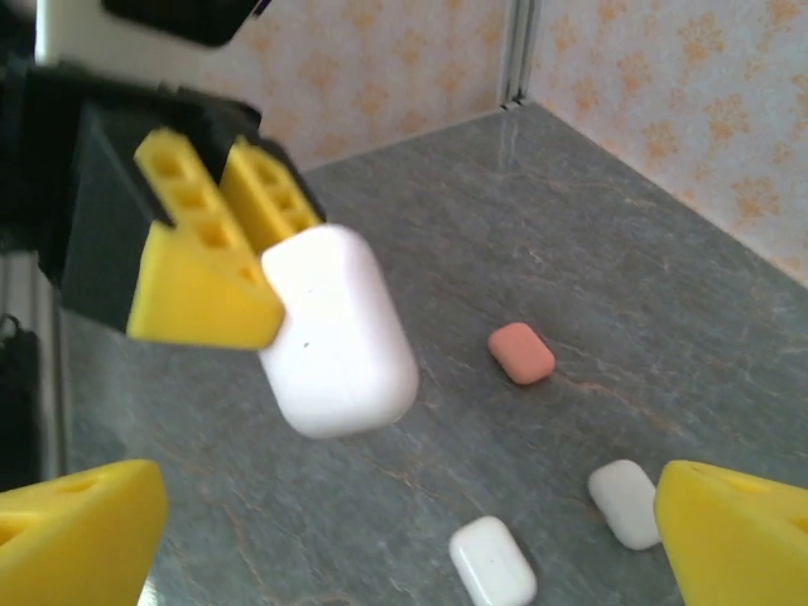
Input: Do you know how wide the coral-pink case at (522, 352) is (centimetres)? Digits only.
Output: 6.0
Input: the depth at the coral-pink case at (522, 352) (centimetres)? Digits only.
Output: 44.3
